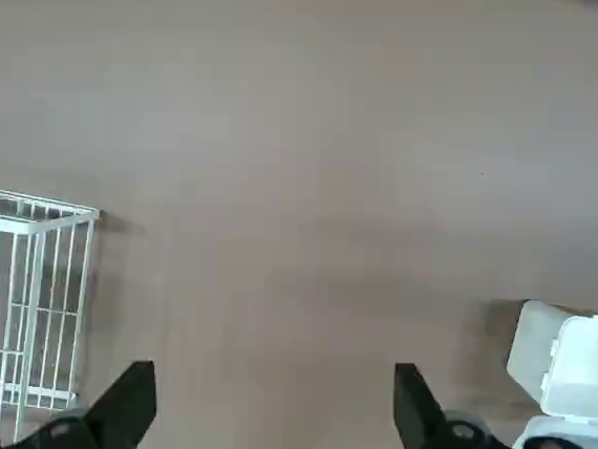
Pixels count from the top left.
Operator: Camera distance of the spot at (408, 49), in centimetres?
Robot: around 59.7 centimetres
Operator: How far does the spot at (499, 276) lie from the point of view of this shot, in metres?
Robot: around 0.646 metres
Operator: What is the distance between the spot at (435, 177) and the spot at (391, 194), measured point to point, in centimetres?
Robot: around 7.2 centimetres
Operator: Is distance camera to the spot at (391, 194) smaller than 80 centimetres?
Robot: yes
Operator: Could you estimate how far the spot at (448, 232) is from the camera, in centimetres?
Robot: around 63.3 centimetres
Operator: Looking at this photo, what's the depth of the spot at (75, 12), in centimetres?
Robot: around 56.5 centimetres
